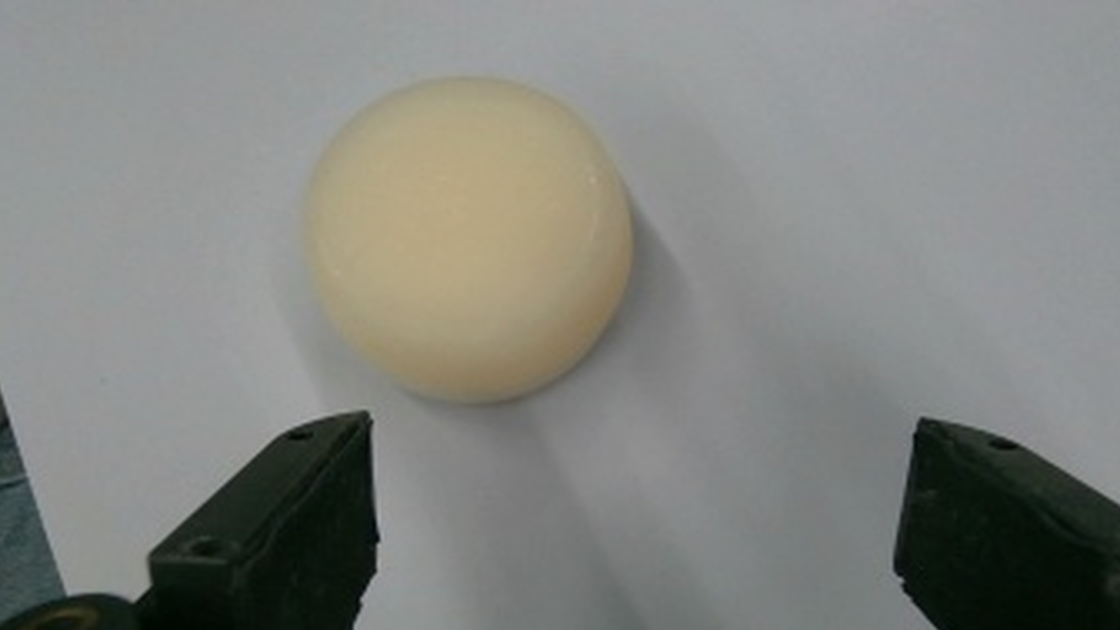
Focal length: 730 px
**Do you know how wide the pale round soap is?**
Approximately 6.3 cm.

